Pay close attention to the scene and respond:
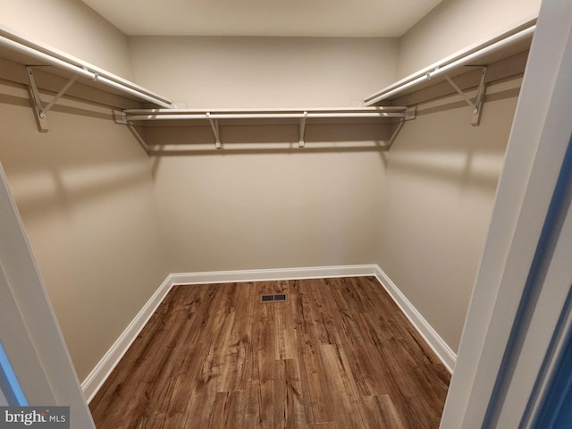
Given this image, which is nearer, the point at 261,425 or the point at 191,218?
the point at 261,425

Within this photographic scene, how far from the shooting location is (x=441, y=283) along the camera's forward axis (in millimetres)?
1575

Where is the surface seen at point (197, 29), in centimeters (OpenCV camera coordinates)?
(-69, -143, 180)

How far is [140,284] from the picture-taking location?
1.92m

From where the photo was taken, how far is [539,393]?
392 millimetres

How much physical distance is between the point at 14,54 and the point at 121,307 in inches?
59.5

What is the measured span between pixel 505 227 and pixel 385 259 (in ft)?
6.91

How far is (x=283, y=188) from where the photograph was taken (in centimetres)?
228

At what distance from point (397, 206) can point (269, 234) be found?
1.25 metres

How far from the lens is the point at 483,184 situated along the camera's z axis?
1231mm

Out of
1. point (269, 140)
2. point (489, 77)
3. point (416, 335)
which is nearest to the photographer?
point (489, 77)

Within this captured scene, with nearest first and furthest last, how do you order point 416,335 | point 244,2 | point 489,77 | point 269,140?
1. point 489,77
2. point 244,2
3. point 416,335
4. point 269,140

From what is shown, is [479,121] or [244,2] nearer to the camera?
[479,121]

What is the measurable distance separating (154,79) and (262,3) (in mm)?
1103

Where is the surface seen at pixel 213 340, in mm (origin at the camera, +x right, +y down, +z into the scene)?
(-546, 942, 1740)

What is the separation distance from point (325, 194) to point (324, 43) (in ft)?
4.27

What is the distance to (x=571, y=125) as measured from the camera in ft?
1.08

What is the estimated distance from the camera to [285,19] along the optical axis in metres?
1.67

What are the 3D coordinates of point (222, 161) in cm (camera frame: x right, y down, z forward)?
(-60, -50, 217)

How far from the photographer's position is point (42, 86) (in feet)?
3.77

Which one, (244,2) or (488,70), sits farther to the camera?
(244,2)

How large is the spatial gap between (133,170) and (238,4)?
1409 mm

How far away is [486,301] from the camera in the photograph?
0.46 meters
